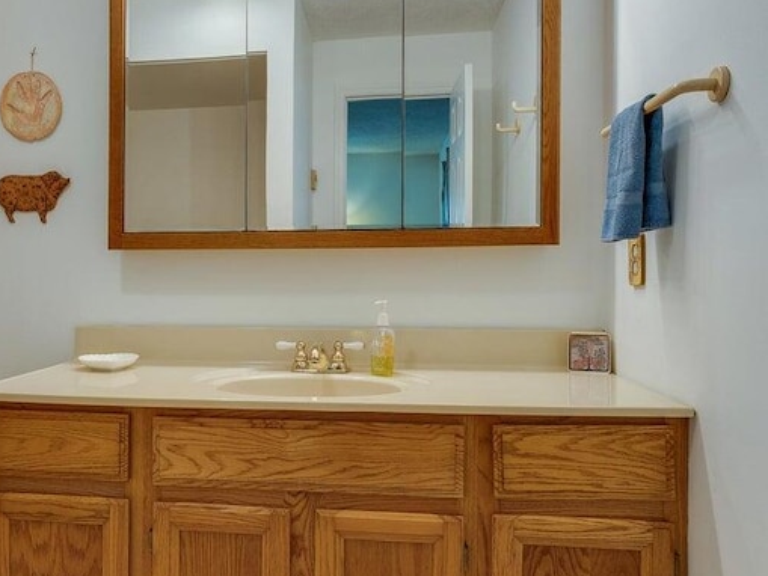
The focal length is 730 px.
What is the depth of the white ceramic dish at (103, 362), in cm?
203.7
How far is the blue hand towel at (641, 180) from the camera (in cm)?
157.7
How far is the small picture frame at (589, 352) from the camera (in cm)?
200.4
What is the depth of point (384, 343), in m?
2.008
